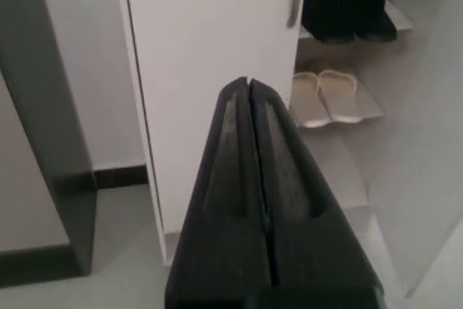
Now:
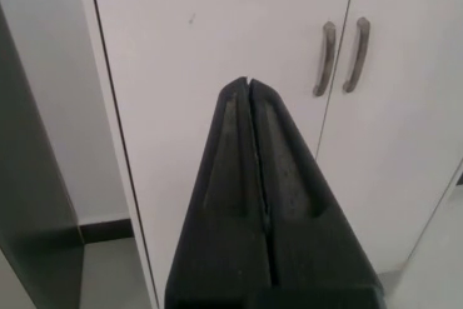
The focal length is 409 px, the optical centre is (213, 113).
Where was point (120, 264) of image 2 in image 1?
[129, 207]
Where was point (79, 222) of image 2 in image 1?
[93, 167]
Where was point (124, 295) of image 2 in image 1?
[132, 232]
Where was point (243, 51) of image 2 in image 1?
out of view
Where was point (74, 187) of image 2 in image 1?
[89, 136]
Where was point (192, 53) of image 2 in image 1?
out of view
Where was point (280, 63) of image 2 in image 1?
out of view
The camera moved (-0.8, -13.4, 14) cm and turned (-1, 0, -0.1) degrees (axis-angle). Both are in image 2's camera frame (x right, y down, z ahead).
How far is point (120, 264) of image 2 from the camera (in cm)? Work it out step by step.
In image 1: (129, 207)
Lens distortion: small
Without the rotation = (129, 207) rotated by (1, 0, 0.1) degrees = (129, 199)
Parallax in y = 199 - 264 = -65 px
Pixels from centre = 199 - 113 = 86 px
Depth = (focal length * move down - pixels from centre * move ahead) / parallax = (409 * (-13.4) - 86 * 14) / (-65) = (-5480.6 - 1204) / (-65) = -6684.6 / (-65) = 102.8 cm
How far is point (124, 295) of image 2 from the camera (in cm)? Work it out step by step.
In image 1: (132, 232)
Lens distortion: small
Without the rotation = (132, 232) rotated by (1, 0, 0.1) degrees = (132, 224)
Parallax in y = 224 - 295 = -71 px
Pixels from centre = 224 - 113 = 111 px
Depth = (focal length * move down - pixels from centre * move ahead) / parallax = (409 * (-13.4) - 111 * 14) / (-71) = (-5480.6 - 1554) / (-71) = -7034.6 / (-71) = 99.1 cm
